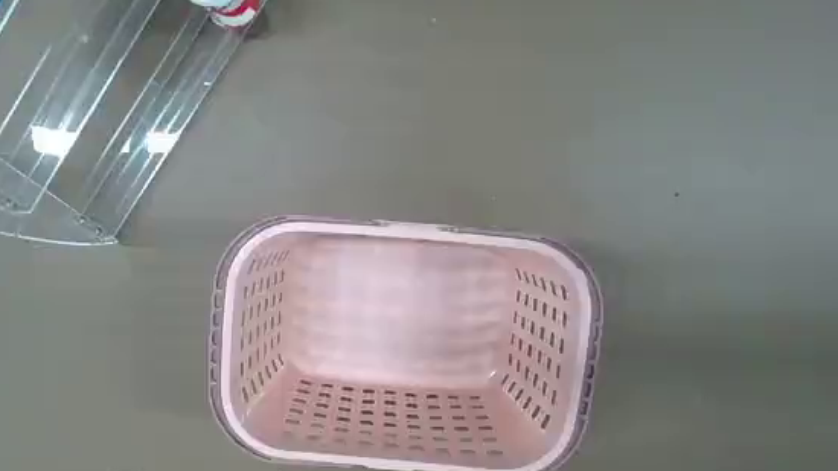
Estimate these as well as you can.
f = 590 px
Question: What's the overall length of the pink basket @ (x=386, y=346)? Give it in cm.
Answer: ~29.7 centimeters.

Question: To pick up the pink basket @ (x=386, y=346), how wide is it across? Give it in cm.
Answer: ~20.0 centimeters.

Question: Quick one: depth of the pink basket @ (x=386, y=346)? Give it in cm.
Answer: ~63.4 centimeters.

